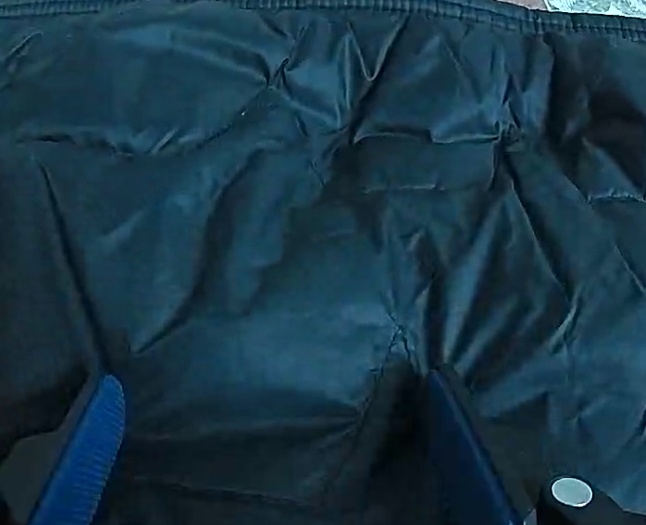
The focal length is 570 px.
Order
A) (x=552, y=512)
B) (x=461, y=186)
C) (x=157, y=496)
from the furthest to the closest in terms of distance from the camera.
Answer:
(x=461, y=186) → (x=157, y=496) → (x=552, y=512)

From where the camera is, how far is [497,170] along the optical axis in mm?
167

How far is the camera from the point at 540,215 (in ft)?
0.514

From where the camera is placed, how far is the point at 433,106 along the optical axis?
177mm

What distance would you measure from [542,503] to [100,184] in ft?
0.476

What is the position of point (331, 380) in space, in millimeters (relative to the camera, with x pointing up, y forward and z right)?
(-28, 134, 2)

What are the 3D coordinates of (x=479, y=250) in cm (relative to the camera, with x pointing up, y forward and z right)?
(0.3, 15.1, 4.3)

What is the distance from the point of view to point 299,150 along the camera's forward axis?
17.0 centimetres

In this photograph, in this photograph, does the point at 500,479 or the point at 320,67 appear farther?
the point at 320,67

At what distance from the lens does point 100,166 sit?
167 millimetres

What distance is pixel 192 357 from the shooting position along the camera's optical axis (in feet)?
0.442

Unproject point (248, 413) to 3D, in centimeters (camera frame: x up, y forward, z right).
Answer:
(-3.6, 13.0, -1.7)

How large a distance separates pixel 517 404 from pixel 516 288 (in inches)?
1.23

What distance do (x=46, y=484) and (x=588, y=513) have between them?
0.264 feet

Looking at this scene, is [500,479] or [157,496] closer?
[500,479]

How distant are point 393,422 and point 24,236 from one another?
116mm

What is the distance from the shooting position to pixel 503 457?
87 mm

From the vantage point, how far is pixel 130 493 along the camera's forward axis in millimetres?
118

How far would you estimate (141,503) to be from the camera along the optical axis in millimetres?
117

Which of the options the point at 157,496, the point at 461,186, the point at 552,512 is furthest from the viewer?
the point at 461,186

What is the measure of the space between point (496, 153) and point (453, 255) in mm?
44

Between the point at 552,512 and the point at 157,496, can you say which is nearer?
the point at 552,512
